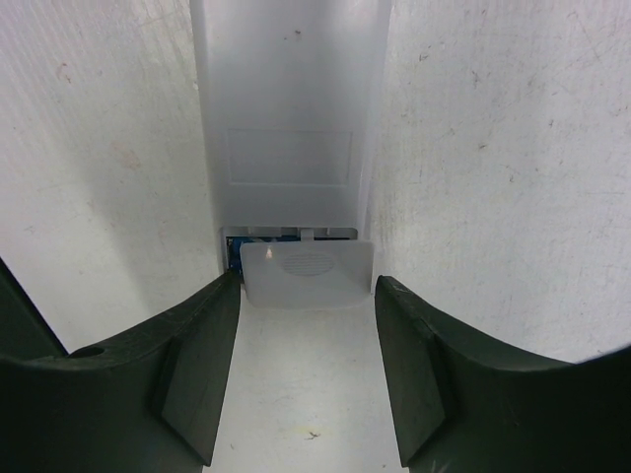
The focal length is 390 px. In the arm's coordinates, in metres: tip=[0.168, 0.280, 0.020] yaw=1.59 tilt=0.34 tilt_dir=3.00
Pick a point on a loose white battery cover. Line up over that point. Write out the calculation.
Loose white battery cover: pixel (307, 271)
Spot straight below the gripper: (305, 284)
Gap right in the picture ≈ 0.000 m
Gap up in the picture ≈ 0.008 m
Picture right, in the arm's axes = (cos(yaw), sin(yaw)) = (cos(1.59), sin(1.59)) = (-0.019, 1.000)
Picture up, in the arm's axes = (-sin(yaw), cos(yaw)) = (-1.000, -0.019)
Move = gap right · picture right + gap up · picture up = 0.000 · (-0.019, 1.000) + 0.008 · (-1.000, -0.019) = (-0.008, 0.000) m
Target = tip + move = (0.168, 0.280) + (-0.008, 0.000) = (0.160, 0.280) m
Distance to move = √((-0.008)² + 0.000²) = 0.008 m
Already lined up (within 0.02 m)? 0.008 < 0.02, so yes
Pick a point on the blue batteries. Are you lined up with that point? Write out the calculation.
Blue batteries: pixel (259, 237)
Spot straight below the gripper: (305, 284)
Gap right in the picture ≈ -0.017 m
Gap up in the picture ≈ 0.019 m
Picture right, in the arm's axes = (cos(yaw), sin(yaw)) = (cos(1.59), sin(1.59)) = (-0.019, 1.000)
Picture up, in the arm's axes = (-sin(yaw), cos(yaw)) = (-1.000, -0.019)
Move = gap right · picture right + gap up · picture up = -0.017 · (-0.019, 1.000) + 0.019 · (-1.000, -0.019) = (-0.019, -0.017) m
Target = tip + move = (0.168, 0.280) + (-0.019, -0.017) = (0.149, 0.263) m
Distance to move = √((-0.019)² + (-0.017)²) = 0.025 m
Lined up (within 0.02 m)? 0.025 ≥ 0.02, so no
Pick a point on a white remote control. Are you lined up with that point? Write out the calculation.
White remote control: pixel (291, 119)
Spot straight below the gripper: (305, 284)
Gap right in the picture ≈ -0.005 m
Gap up in the picture ≈ 0.062 m
Picture right, in the arm's axes = (cos(yaw), sin(yaw)) = (cos(1.59), sin(1.59)) = (-0.019, 1.000)
Picture up, in the arm's axes = (-sin(yaw), cos(yaw)) = (-1.000, -0.019)
Move = gap right · picture right + gap up · picture up = -0.005 · (-0.019, 1.000) + 0.062 · (-1.000, -0.019) = (-0.062, -0.006) m
Target = tip + move = (0.168, 0.280) + (-0.062, -0.006) = (0.106, 0.274) m
Distance to move = √((-0.062)² + (-0.006)²) = 0.062 m
Lined up (within 0.02 m)? 0.062 ≥ 0.02, so no
